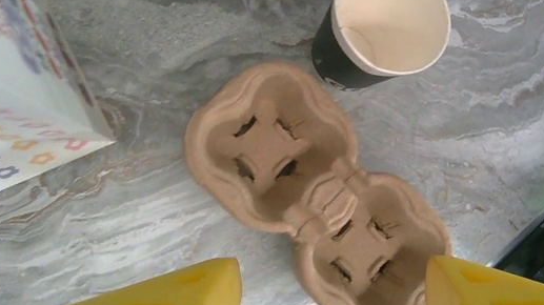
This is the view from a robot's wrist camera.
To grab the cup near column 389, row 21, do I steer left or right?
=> right
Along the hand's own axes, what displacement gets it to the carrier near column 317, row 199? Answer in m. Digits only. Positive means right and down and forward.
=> -0.009, 0.097, 0.167
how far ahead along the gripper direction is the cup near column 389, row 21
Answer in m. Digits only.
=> 0.274
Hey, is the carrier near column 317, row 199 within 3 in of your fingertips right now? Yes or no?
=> No
